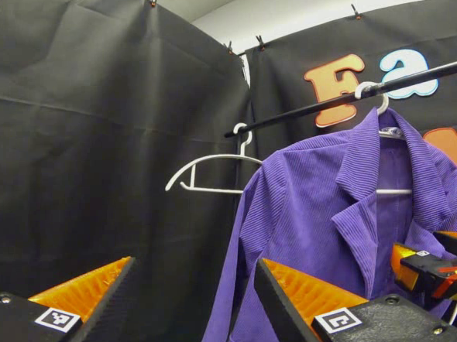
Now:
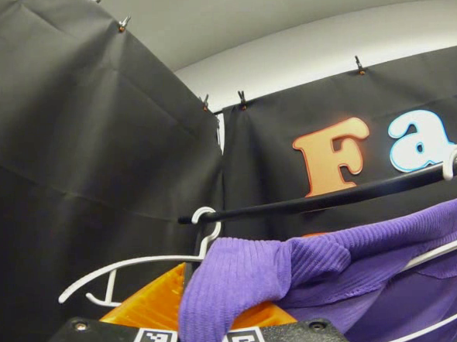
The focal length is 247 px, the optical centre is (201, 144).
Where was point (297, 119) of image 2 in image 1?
[305, 56]
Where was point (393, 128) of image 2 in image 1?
[383, 63]
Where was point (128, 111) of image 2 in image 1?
[173, 66]
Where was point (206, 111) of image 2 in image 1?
[231, 54]
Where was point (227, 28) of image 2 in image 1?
out of view
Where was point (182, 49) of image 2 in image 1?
[199, 1]
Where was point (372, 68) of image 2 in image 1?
[366, 14]
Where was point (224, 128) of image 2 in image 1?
[248, 66]
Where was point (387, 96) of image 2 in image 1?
[379, 37]
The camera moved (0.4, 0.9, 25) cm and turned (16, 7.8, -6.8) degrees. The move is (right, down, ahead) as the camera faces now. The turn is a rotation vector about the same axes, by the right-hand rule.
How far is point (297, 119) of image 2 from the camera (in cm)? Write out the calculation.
In image 1: (305, 56)
Lens distortion: too large to triangulate
Depth by eye ≈ 90.6 cm
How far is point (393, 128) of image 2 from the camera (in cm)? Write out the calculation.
In image 1: (383, 63)
Lens distortion: too large to triangulate
Depth by eye ≈ 61.9 cm
